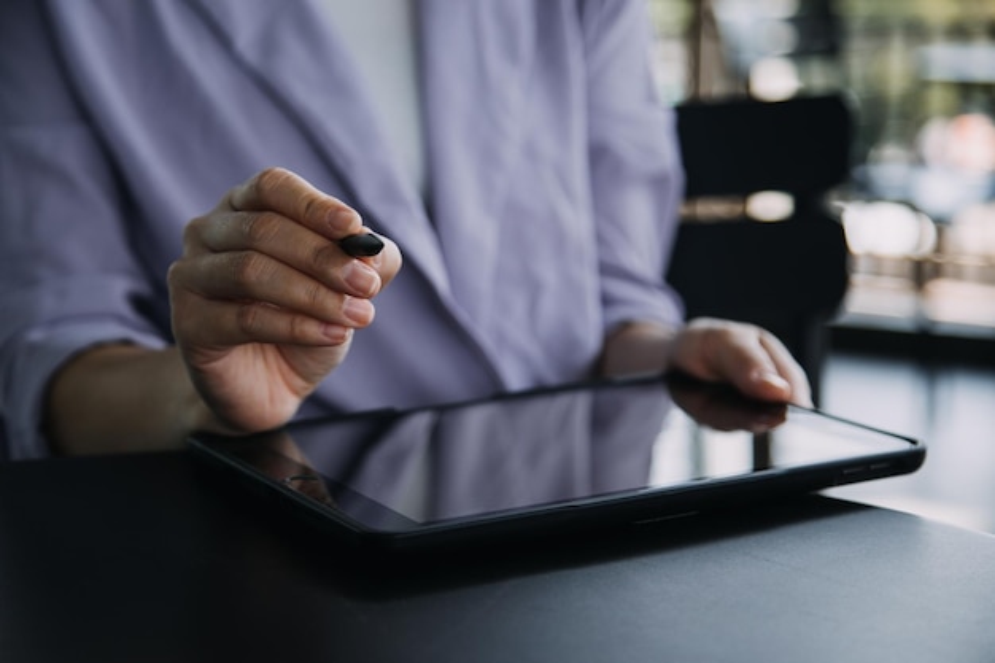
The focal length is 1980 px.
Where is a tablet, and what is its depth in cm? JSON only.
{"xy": [552, 460], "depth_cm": 72.3}
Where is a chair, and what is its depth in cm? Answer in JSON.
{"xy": [765, 252], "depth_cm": 137.2}
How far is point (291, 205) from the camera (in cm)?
69.6
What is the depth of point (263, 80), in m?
0.930
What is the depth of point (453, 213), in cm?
97.7
